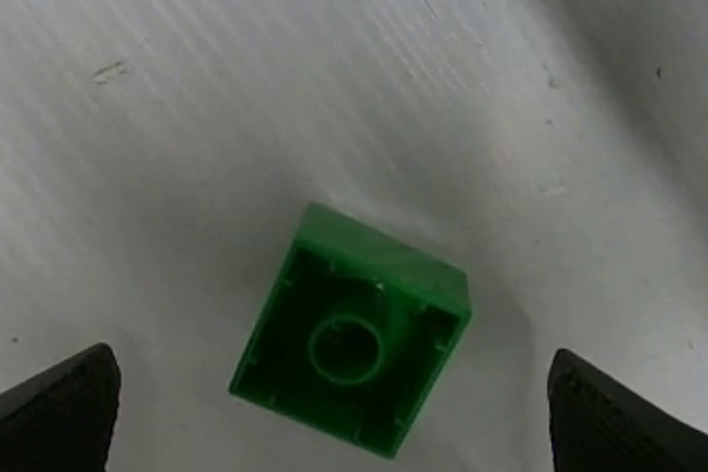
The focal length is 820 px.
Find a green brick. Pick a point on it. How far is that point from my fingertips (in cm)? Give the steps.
Where the fingertips would meet: at (329, 368), depth ~ 14.9 cm
Green brick: at (366, 316), depth ~ 13.6 cm
Forward = object depth - fingertip depth = 13.6 - 14.9 = -1.3 cm
Right of the fingertips ~ 0.7 cm
Down from the fingertips ~ -1.0 cm
Total distance = sqrt(forward**2 + right**2 + down**2) = sqrt((-1.3)**2 + 0.7**2 + (-1.0)**2) = 1.8 cm
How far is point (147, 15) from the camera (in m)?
0.141
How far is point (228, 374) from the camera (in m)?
0.166
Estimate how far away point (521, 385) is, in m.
0.162
